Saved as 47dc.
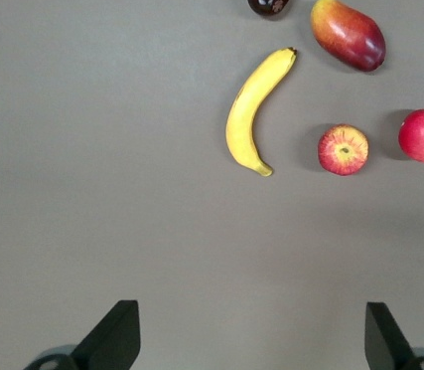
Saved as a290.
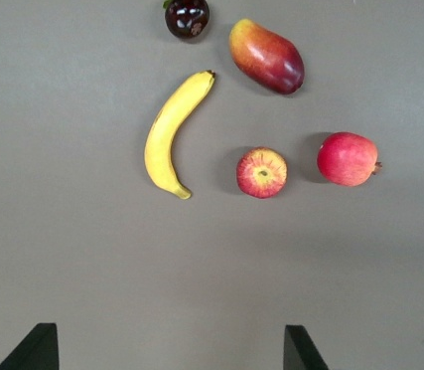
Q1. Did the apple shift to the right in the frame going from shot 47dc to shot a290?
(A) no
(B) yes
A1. (A)

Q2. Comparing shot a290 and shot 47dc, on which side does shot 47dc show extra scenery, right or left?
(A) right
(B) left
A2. (B)

